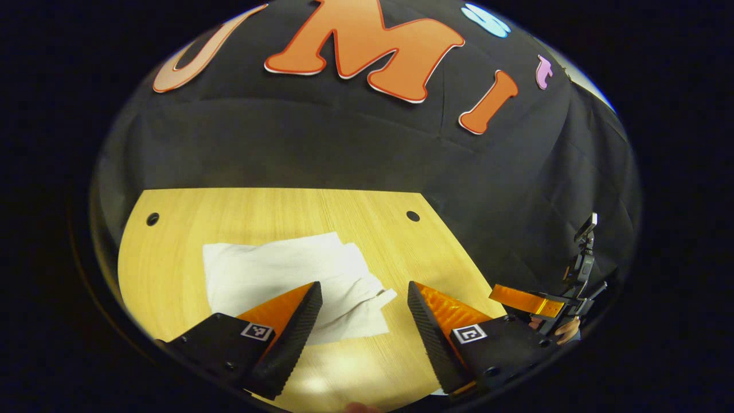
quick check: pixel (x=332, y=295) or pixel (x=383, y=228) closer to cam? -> pixel (x=332, y=295)
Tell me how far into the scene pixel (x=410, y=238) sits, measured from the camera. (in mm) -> 516 millimetres
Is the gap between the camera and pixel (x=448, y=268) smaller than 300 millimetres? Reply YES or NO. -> NO
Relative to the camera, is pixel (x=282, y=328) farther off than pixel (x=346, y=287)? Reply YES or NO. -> NO
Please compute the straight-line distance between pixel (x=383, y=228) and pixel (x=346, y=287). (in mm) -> 236 millimetres
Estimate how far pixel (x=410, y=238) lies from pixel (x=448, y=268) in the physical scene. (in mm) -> 175 millimetres
